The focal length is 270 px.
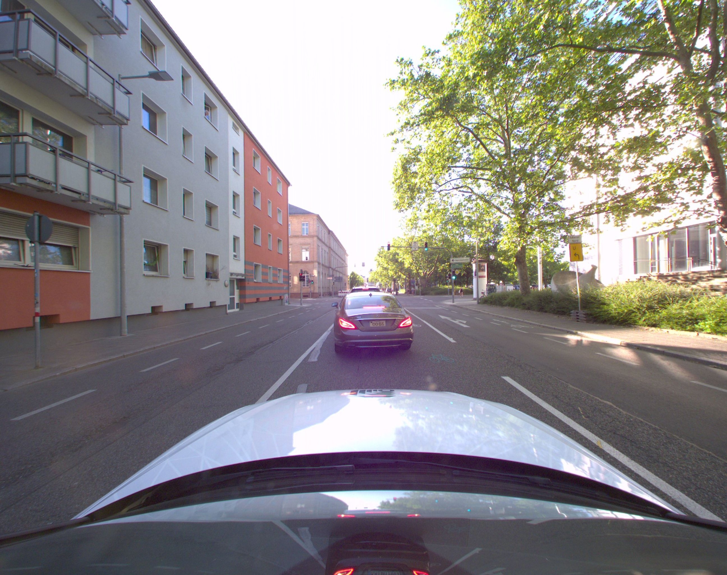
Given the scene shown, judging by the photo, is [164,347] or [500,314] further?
[500,314]

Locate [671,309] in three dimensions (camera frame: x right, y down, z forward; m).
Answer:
(9.04, 0.70, 8.13)

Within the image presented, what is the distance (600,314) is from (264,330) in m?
12.7

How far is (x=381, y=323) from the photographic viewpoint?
19.1 ft

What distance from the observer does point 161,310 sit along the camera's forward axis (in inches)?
435

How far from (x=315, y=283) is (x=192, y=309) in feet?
103

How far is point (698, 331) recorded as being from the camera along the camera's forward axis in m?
7.34

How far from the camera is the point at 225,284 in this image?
15707 millimetres

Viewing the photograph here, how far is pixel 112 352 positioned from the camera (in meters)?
7.05

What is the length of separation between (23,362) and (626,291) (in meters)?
17.6

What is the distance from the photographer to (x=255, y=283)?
19.9 metres

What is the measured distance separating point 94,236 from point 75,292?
5.91 ft

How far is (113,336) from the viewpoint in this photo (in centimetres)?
904

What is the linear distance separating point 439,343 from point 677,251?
92.3 feet

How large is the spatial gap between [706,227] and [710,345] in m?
3.39

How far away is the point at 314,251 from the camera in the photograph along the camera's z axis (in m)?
44.6

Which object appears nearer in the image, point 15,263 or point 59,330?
point 15,263

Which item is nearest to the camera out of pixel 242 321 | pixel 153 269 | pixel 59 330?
pixel 59 330

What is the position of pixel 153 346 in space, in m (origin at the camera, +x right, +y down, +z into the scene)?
(-6.13, 1.72, 7.75)

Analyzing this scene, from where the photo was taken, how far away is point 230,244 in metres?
16.6

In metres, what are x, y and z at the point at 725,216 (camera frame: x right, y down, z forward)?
(9.20, -1.76, 7.01)

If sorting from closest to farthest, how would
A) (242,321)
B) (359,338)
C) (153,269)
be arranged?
(359,338) < (153,269) < (242,321)

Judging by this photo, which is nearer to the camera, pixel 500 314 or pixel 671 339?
pixel 671 339
